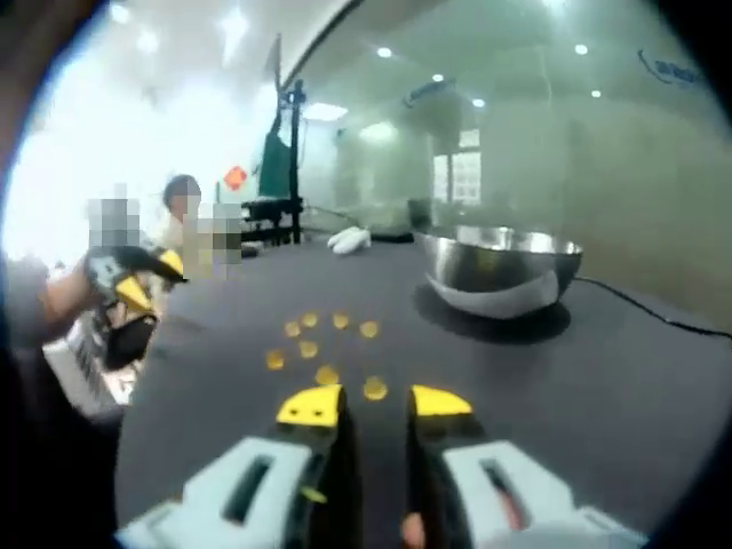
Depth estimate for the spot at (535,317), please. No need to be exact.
0.24 m

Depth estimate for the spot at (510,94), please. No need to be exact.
0.41 m

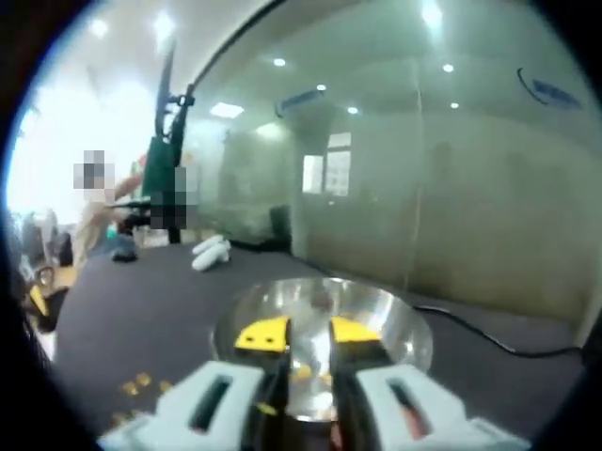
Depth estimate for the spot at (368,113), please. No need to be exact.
0.43 m

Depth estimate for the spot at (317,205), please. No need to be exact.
0.60 m

